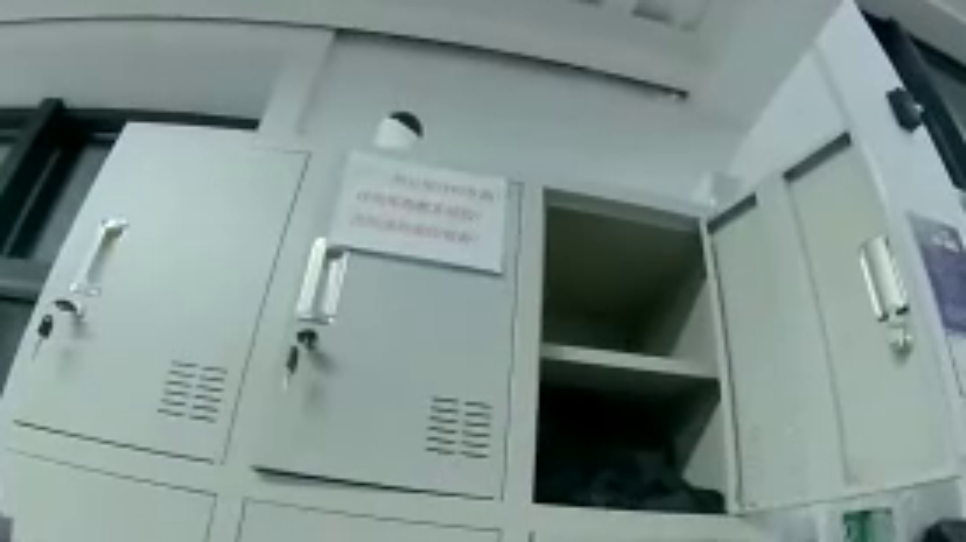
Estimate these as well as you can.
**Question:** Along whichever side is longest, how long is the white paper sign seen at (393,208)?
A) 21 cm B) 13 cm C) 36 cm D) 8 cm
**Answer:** A

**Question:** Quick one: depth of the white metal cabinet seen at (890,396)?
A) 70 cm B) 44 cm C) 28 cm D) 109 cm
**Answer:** B

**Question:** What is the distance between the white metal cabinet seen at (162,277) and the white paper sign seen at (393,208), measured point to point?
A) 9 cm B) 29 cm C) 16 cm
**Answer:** B

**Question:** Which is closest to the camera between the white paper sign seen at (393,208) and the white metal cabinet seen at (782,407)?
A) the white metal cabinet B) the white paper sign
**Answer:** A

